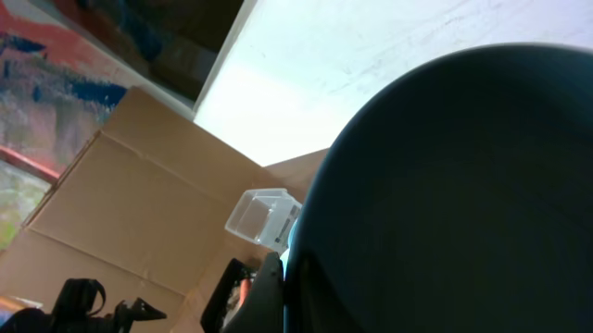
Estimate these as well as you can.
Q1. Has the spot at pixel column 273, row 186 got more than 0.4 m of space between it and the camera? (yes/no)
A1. yes

